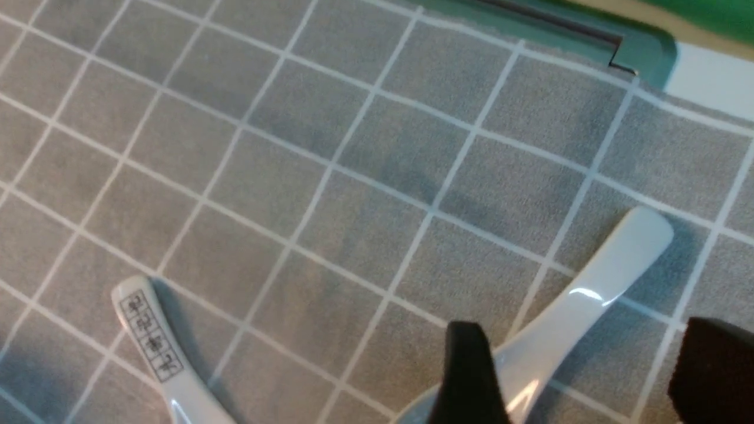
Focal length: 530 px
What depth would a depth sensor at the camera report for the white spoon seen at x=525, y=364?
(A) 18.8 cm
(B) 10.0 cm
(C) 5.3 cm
(A) 18.8 cm
